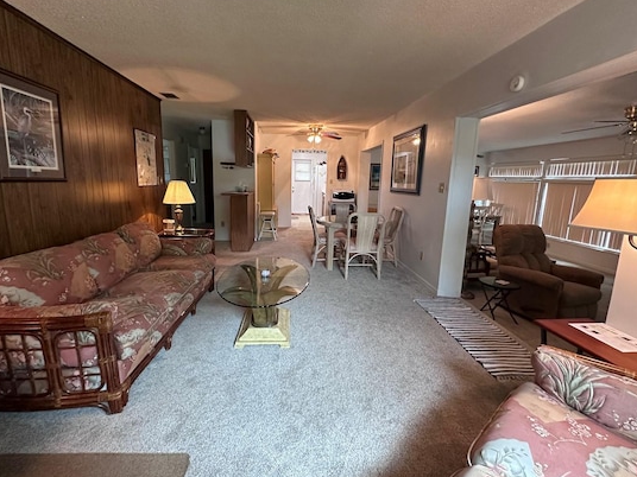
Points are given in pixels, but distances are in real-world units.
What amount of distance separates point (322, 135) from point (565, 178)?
481 cm

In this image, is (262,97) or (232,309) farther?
(262,97)

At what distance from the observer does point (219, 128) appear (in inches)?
223

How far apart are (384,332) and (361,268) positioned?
196 cm

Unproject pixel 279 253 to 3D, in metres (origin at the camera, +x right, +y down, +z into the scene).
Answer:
(-0.70, 0.26, 5.26)

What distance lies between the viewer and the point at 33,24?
6.78 ft

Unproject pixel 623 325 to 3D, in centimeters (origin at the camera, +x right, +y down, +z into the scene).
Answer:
(170, 49, 173)

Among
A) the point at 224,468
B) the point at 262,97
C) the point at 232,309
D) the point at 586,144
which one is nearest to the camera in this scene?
the point at 224,468

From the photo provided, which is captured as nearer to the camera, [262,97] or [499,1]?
[499,1]

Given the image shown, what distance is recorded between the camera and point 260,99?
13.4 feet

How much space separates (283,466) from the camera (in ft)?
4.46

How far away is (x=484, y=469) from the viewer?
90cm

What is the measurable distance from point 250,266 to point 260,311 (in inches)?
19.5

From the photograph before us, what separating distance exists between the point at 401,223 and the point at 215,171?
369 cm

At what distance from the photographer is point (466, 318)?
9.66 ft

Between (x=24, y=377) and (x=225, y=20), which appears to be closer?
(x=24, y=377)

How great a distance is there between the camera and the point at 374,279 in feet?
13.3

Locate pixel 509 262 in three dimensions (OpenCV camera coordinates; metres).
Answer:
(2.05, 0.26, 3.27)

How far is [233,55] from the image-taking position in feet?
8.68

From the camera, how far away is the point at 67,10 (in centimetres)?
194

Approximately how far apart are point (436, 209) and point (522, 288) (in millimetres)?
1195

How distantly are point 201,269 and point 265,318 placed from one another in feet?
2.63

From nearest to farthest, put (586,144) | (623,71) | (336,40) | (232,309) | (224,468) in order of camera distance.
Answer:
(224,468) < (623,71) < (336,40) < (232,309) < (586,144)
